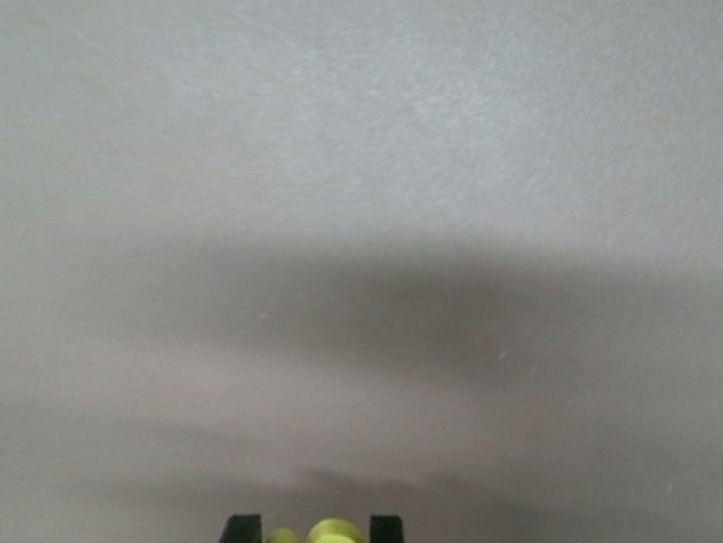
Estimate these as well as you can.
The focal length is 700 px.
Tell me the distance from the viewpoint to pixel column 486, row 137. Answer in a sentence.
The distance from the camera to pixel column 486, row 137 is 19 cm.
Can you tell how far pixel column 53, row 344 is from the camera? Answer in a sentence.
Pixel column 53, row 344 appears at a camera distance of 21 cm.
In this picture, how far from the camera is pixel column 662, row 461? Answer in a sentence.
From the viewpoint of this photo, pixel column 662, row 461 is 20 cm away.
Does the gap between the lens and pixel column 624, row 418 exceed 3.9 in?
Yes.
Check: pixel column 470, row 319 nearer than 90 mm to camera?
No.
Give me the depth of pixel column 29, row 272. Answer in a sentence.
Seen from the camera, pixel column 29, row 272 lies at a depth of 21 cm.
